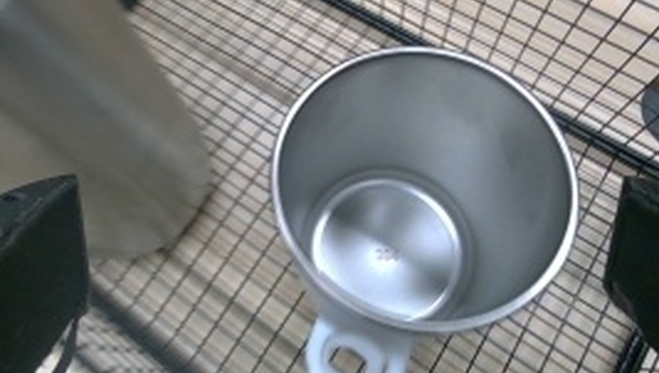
What distance separates the spot at (x=166, y=295) from the camera? Give it in mm. A rough figure will do.

253

What distance separates the spot at (x=28, y=151) from the camera? Give it in mm. A rough figure will do.

136

Tell me whether the spot at (x=420, y=3) is closer to the camera than the spot at (x=393, y=347).

No

How far from the spot at (x=420, y=3) is the spot at (x=640, y=240)? Give it in mm. A rough figure will do.

247

From the camera's viewpoint, is the spot at (x=640, y=240) closer in than the spot at (x=260, y=104)?

Yes

Say the depth of the spot at (x=497, y=28). Give it in mm. A rough figure will do.

296

Based on this photo, what's the distance between the spot at (x=28, y=151) and the spot at (x=166, y=295)? Give it in mm. A rough figure will do.

131

